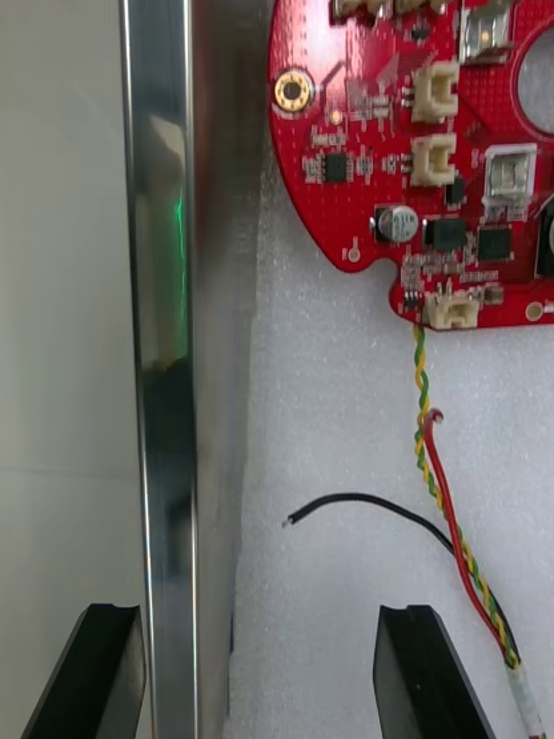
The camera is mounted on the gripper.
[request] What depth would a depth sensor at the camera report for the red circuit board at 393,140?
[reply] About 0.095 m.
[request] What depth would a depth sensor at the camera report for the bare bench at 32,273?
[reply] About 0.123 m.
[request] What depth would a depth sensor at the camera report for the spot at 79,256?
[reply] About 0.121 m.
[request] What depth would a depth sensor at the camera report for the spot at 163,221?
[reply] About 0.090 m.
[request] What depth would a depth sensor at the camera report for the metal tray at 168,273?
[reply] About 0.093 m.
